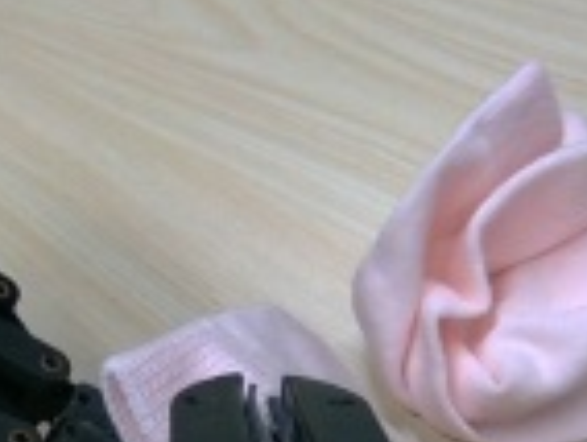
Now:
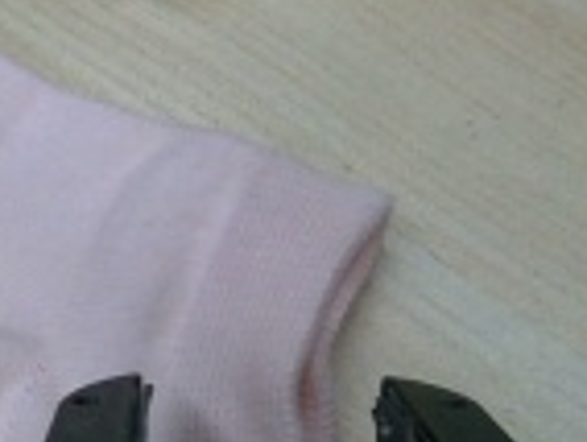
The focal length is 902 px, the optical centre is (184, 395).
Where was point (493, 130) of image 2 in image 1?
out of view
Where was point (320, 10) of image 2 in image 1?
out of view
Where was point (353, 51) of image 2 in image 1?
out of view
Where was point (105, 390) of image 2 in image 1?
on the gripper
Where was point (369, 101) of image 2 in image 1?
out of view
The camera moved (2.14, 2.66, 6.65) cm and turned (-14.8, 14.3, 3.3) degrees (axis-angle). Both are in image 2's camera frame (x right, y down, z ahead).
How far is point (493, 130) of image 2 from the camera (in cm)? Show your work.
Same point in image 1: out of view, so can't triangulate
Estimated depth ≈ 12.8 cm
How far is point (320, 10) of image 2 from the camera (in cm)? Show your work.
Same point in image 1: out of view, so can't triangulate
Estimated depth ≈ 13.8 cm
